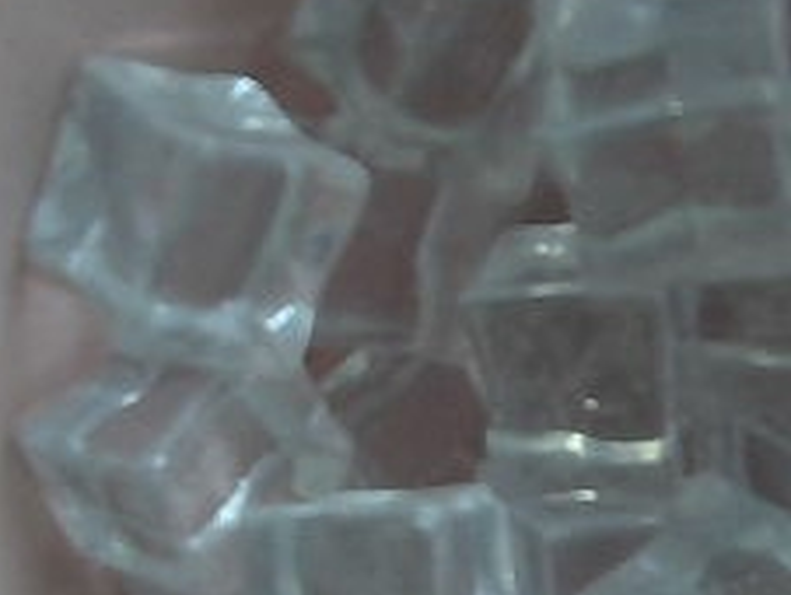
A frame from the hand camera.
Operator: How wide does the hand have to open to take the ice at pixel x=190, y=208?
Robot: Roughly 2.9 centimeters.
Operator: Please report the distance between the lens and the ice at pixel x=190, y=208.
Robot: Maybe 16.2 centimeters.
